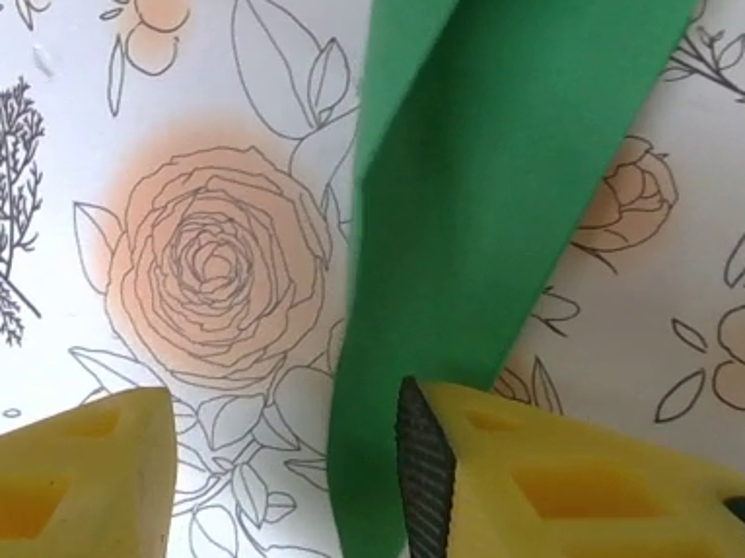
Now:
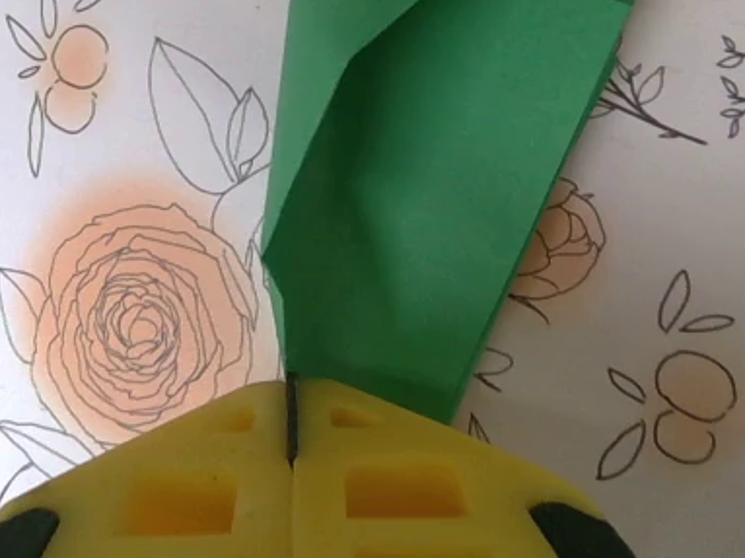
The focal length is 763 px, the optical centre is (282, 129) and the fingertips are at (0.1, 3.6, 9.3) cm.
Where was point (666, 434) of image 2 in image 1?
[724, 382]
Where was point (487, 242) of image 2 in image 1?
[562, 194]
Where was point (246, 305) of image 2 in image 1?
[320, 246]
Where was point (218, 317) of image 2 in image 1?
[292, 257]
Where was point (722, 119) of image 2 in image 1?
out of view
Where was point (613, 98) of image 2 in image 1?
[693, 62]
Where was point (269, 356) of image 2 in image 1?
[340, 295]
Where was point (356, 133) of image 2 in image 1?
[439, 85]
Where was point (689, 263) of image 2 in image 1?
out of view
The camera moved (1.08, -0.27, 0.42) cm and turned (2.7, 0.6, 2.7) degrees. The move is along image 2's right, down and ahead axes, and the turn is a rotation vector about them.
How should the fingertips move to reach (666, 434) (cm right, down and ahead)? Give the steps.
In image 1: (724, 382)
Lens distortion: small
With the camera's turn undone = (724, 382) rotated by (-2.7, -0.6, -2.7) degrees = (733, 400)
Disparity in x = 733 - 666 = 67 px
Pixels from centre = 733 - 282 = 451 px
Depth = (focal length * move right - pixels from centre * move ahead) / disparity = (763 * 1.08 - 451 * 0.42) / 67 = (824.04 - 189.42) / 67 = 634.62 / 67 = 9.5 cm
Right of the camera = (x - centre x) * depth / focal length = (666 - 282) * 9.5 / 763 = 4.8 cm
Down from the camera = (y - centre y) * depth / focal length = (434 - 129) * 9.5 / 763 = 3.8 cm
Offset = (right, down, depth) - fingertips = (4.8, 3.8, 9.5) - (0.1, 3.6, 9.3) = (4.7, 0.2, 0.2) cm
Is that point where the fingertips would close? maybe
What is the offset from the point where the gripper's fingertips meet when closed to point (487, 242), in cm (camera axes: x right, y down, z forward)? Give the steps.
In image 1: (562, 194)
Lens distortion: small
With the camera's turn undone = (562, 194) rotated by (-2.7, -0.6, -2.7) degrees = (558, 217)
Disparity in x = 558 - 487 = 71 px
Pixels from centre = 558 - 282 = 276 px
Depth = (focal length * move right - pixels from centre * move ahead) / disparity = (763 * 1.08 - 276 * 0.42) / 71 = (824.04 - 115.92) / 71 = 708.12 / 71 = 10.0 cm
Right of the camera = (x - centre x) * depth / focal length = (487 - 282) * 10.0 / 763 = 2.7 cm
Down from the camera = (y - centre y) * depth / focal length = (242 - 129) * 10.0 / 763 = 1.5 cm
Offset = (right, down, depth) - fingertips = (2.7, 1.5, 10.0) - (0.1, 3.6, 9.3) = (2.6, -2.1, 0.7) cm
Is that point where the fingertips would close? maybe
